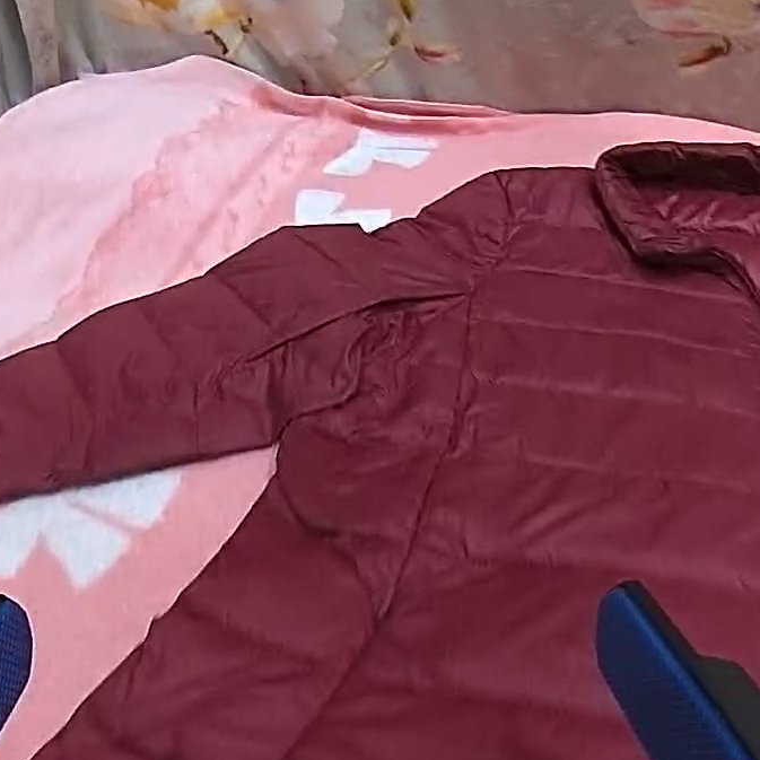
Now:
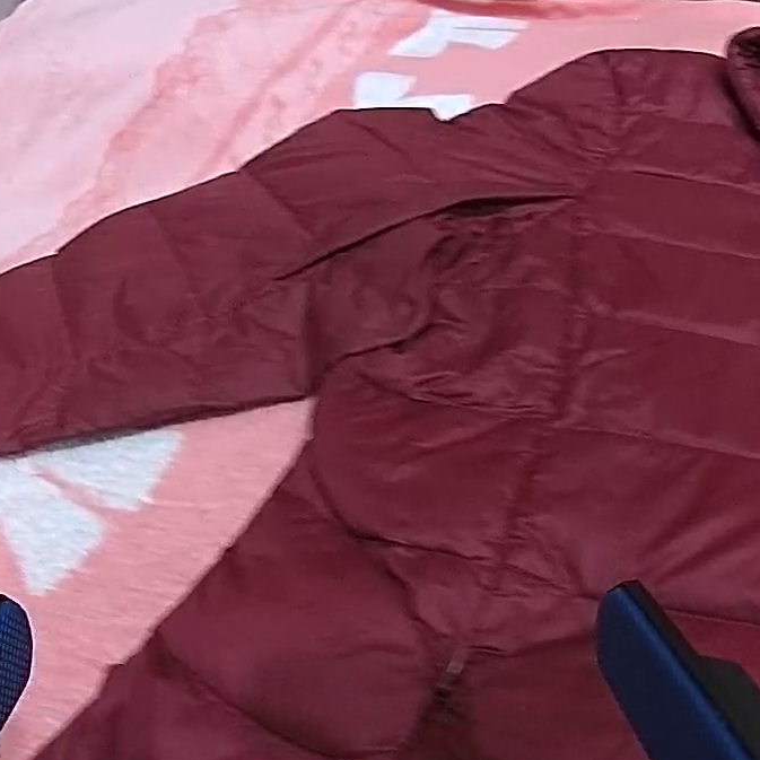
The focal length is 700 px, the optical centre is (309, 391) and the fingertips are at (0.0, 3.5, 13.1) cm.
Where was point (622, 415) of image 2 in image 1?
[495, 447]
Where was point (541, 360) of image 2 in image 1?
[439, 413]
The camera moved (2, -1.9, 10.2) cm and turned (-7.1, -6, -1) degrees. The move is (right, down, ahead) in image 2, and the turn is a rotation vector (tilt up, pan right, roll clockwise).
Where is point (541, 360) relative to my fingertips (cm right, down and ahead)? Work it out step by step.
Same point in image 1: (439, 413)
Lens distortion: too large to triangulate
Depth ≈ 24.5 cm
Right of the camera ≈ 8.5 cm
Down from the camera ≈ -1.1 cm
Offset = (right, down, depth) - fingertips = (8.5, -1.1, 24.5) - (0.0, 3.5, 13.1) = (8.5, -4.6, 11.4) cm
Between the fingers? no
